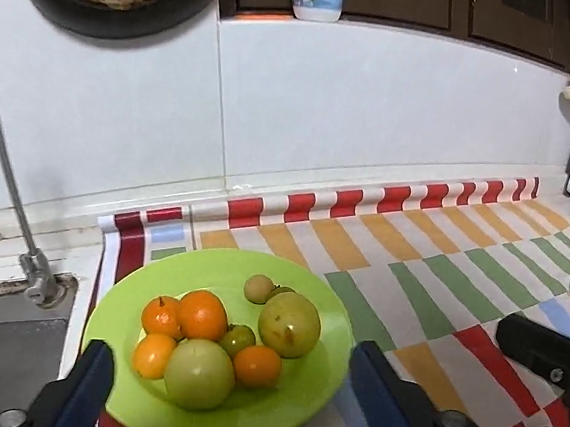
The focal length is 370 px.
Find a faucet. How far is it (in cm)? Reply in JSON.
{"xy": [45, 290], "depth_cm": 37.4}
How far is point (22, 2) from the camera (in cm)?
28.9
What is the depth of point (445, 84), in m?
0.42
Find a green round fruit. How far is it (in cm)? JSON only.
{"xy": [197, 378], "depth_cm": 23.3}
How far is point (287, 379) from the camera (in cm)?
26.6
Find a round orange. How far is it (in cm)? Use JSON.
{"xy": [258, 364], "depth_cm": 25.4}
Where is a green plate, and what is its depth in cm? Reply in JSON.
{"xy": [251, 416], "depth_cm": 23.5}
